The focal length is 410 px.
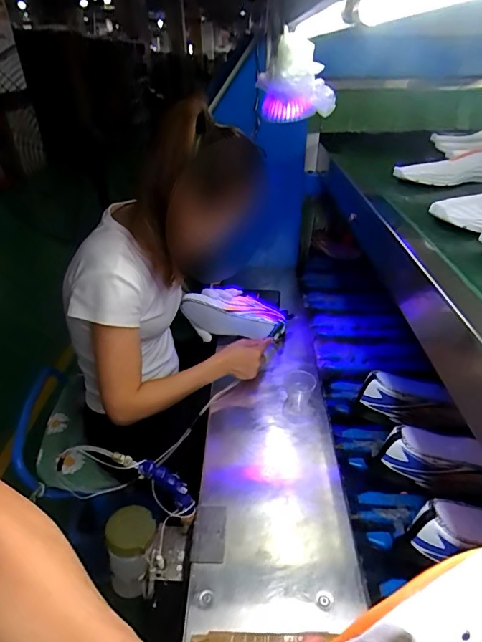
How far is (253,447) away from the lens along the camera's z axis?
0.774 metres

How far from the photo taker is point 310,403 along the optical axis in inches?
32.46

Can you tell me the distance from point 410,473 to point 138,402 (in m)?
0.487

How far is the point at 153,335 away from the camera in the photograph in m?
0.855

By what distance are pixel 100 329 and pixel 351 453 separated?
511 millimetres

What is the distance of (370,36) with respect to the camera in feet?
2.462

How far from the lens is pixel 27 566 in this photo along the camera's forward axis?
290mm

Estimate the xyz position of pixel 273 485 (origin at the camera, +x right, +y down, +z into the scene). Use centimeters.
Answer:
(5.6, 28.1, 69.5)

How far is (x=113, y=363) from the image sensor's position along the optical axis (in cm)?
72.4

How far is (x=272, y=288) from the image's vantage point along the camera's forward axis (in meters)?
1.235

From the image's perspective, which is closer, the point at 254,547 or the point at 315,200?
the point at 254,547

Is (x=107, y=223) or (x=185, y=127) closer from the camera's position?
(x=185, y=127)

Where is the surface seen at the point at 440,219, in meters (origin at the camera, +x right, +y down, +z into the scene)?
(0.296, -0.151, 0.607)

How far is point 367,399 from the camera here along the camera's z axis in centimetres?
79.1

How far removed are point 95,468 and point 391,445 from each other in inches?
26.02

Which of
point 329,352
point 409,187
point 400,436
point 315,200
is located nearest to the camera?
point 400,436

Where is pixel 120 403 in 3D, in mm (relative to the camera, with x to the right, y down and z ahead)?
(-221, 151, 744)

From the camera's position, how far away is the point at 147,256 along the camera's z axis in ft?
2.385

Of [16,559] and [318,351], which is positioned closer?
[16,559]

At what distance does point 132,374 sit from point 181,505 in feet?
0.826

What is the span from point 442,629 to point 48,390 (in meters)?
1.056

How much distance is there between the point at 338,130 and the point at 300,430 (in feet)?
2.534

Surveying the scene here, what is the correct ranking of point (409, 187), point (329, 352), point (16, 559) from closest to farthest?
point (16, 559) < point (409, 187) < point (329, 352)
